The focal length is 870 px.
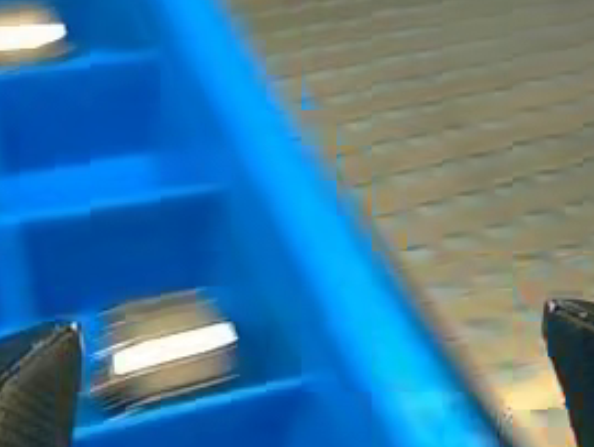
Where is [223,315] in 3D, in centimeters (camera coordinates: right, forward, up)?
(-1.7, 20.4, -2.2)

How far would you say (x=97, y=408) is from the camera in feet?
0.589

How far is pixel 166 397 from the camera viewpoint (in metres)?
0.177

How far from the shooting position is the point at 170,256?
20.5 cm

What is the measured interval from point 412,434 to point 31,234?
0.094 m

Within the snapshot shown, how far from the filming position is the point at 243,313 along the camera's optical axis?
0.638 ft

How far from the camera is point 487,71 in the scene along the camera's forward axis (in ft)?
1.127

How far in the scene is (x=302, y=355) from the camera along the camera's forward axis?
0.170 metres

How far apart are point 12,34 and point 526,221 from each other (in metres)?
0.168

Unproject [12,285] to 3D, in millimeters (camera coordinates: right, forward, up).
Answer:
(-62, 186, -14)

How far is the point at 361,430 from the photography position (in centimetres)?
15.1

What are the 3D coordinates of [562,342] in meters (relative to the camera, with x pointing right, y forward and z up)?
(0.031, 0.105, -0.014)

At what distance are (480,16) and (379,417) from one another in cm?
26.8

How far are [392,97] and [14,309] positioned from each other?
177 millimetres

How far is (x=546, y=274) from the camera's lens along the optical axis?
0.264 m

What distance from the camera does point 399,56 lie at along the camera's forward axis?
34.3 centimetres
